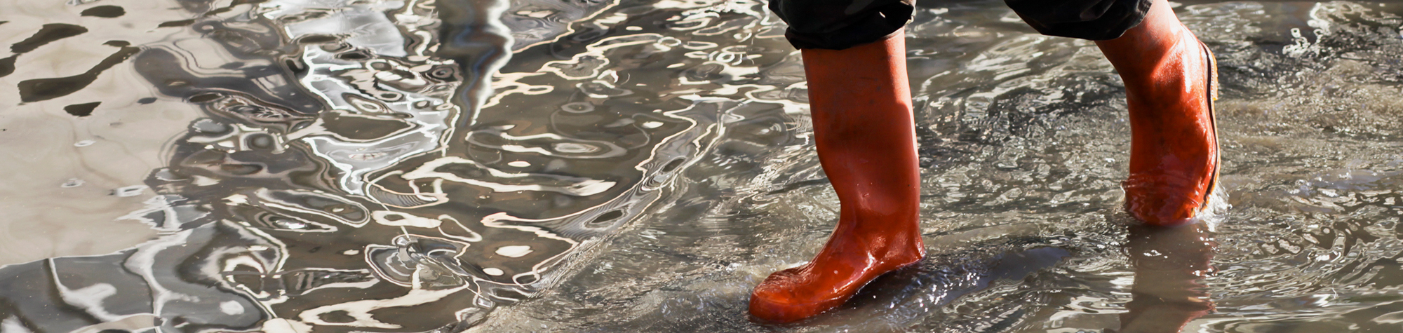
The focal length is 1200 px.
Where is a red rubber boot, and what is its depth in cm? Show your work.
Location: (857, 178)
Edge pixels: (826, 310), (882, 41)
Size in the image = √((882 - 826)² + (310 - 41)²) = 275 px
Actual size ≈ 35.0 cm
Depth = focal length × actual size / size in the image = 1200 × 35.0 / 275 = 152.7 cm
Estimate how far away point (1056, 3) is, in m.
1.416
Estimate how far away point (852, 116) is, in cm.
148.8
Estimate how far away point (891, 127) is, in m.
1.501
